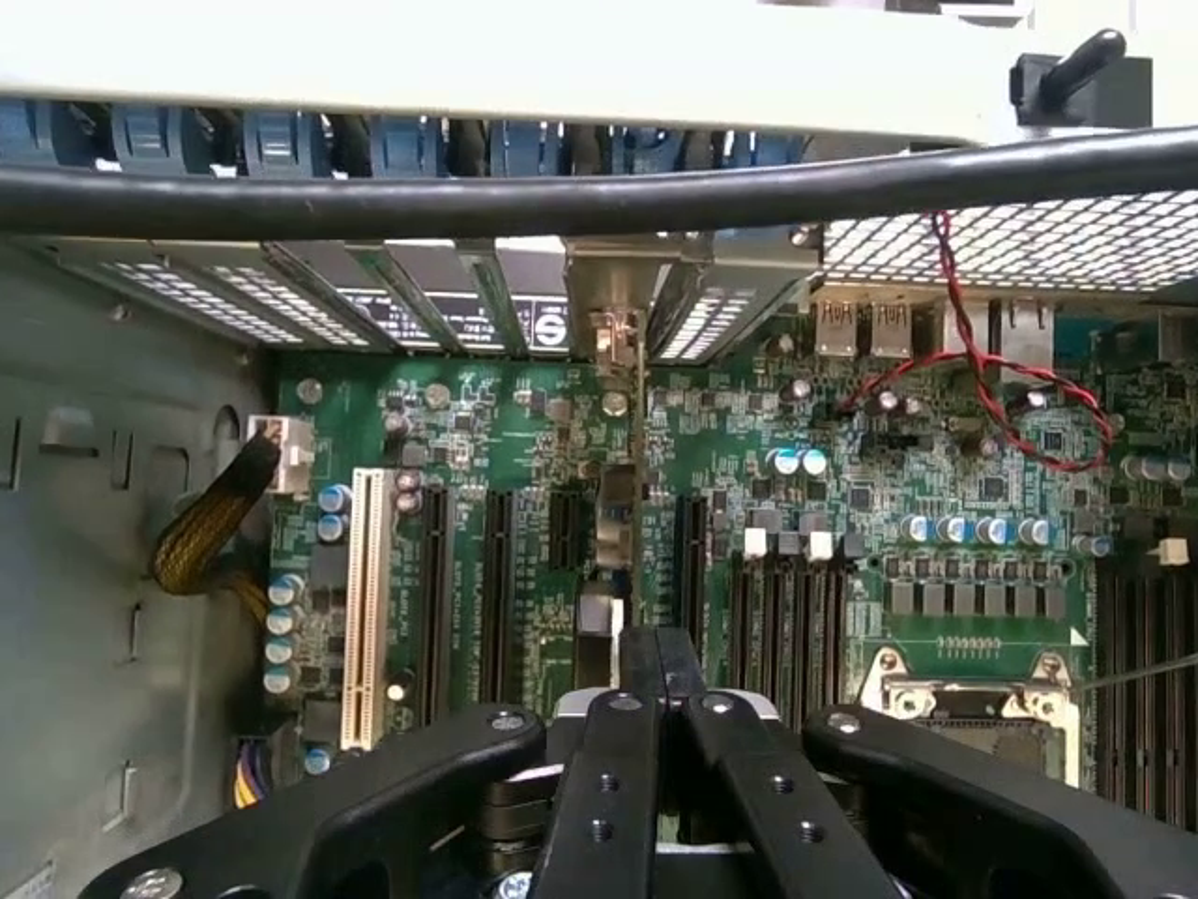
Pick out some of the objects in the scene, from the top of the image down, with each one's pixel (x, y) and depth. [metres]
green motherboard: [805, 547]; 0.228 m
black cable: [182, 559]; 0.171 m

